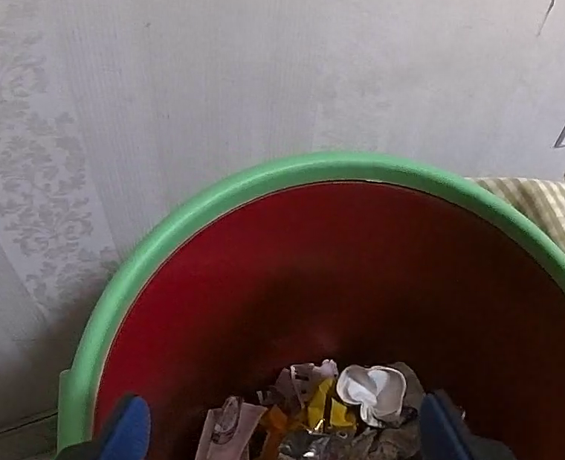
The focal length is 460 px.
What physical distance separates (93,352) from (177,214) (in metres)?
0.067

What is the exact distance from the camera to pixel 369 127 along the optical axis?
39.6cm

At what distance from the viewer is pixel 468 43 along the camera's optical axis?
0.366 metres

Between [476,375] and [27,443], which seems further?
[27,443]

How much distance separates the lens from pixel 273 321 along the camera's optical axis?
0.279 metres

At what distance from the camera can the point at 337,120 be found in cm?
37.2

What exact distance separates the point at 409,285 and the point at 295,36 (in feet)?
0.591

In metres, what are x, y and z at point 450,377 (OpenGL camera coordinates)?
(0.112, -0.095, -0.277)

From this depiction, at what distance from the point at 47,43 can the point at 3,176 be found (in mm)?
96

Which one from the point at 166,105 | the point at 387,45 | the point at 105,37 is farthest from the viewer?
the point at 387,45

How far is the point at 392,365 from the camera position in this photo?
0.308 meters

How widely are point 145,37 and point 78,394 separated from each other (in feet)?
0.661

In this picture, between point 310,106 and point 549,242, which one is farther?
point 310,106

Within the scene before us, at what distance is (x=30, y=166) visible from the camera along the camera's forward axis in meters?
0.269

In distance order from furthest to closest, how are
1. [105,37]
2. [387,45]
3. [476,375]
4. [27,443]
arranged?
[27,443] → [387,45] → [476,375] → [105,37]

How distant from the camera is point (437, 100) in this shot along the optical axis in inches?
16.04

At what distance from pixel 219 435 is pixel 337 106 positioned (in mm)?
263

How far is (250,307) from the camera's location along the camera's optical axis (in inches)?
10.12

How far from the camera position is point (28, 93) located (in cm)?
23.4

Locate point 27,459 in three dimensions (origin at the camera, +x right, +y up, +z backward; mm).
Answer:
(-381, -326, -537)

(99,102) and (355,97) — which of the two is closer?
(99,102)

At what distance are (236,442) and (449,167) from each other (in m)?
0.382

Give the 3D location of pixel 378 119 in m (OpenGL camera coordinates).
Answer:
(0.084, 0.099, -0.393)
